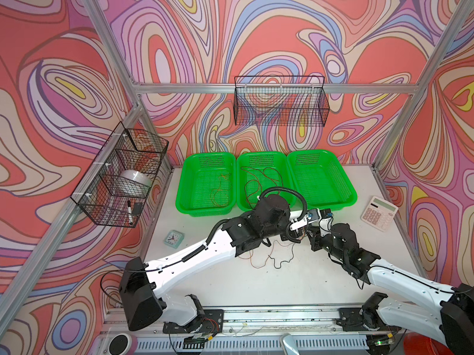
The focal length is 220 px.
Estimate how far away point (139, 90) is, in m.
0.904
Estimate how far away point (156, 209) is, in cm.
109.5
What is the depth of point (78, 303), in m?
0.640
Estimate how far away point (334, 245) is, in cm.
67.6
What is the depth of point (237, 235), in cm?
50.2
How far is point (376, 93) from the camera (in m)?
0.980
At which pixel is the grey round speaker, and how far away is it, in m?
(121, 343), 0.658 m
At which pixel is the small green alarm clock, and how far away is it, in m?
(174, 238), 0.919 m
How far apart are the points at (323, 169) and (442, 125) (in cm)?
54.2
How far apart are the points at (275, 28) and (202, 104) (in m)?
0.436
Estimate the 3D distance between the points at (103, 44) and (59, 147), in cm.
43.4
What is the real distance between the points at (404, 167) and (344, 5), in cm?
72.9
